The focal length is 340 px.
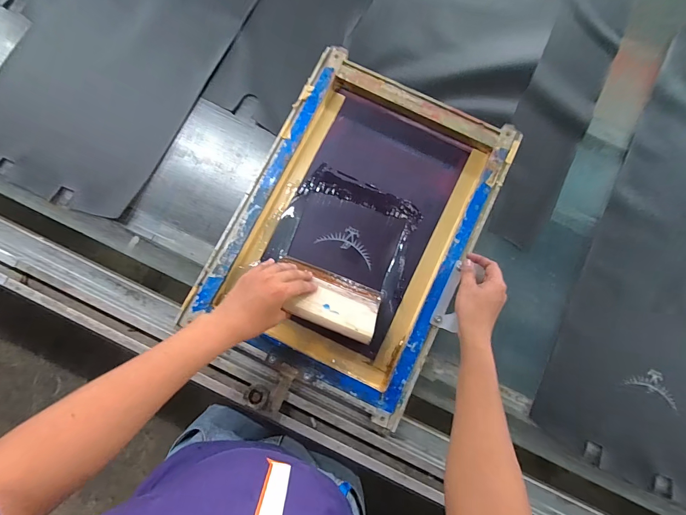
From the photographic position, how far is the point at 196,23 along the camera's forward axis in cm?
63.7

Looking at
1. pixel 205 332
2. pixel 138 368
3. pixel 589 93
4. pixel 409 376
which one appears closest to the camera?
pixel 138 368

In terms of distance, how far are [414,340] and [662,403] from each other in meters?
0.438

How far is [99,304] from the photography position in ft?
1.874

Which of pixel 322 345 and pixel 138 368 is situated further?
pixel 322 345

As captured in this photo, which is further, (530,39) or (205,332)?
(530,39)

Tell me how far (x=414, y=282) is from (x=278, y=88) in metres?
0.445

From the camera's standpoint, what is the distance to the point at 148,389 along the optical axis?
361 mm

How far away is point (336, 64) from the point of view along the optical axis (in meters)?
0.620

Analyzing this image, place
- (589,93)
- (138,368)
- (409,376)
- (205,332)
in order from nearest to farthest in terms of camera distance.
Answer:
(138,368) < (205,332) < (409,376) < (589,93)

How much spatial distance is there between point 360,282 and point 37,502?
452 millimetres

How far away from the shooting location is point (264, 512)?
0.299m

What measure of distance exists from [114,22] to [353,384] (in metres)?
0.788

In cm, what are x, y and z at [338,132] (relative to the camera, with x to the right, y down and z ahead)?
(-0.9, -23.2, 63.0)

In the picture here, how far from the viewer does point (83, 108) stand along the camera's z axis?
2.068 ft

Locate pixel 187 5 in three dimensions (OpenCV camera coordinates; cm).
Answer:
(-29.2, -47.2, 63.7)

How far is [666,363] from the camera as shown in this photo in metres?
0.575

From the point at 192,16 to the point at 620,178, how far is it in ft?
2.762

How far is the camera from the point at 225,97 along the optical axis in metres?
0.637

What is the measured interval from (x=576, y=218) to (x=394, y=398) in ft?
1.512

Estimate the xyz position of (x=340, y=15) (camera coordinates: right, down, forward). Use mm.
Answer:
(-5, -467, 655)

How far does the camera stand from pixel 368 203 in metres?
0.616
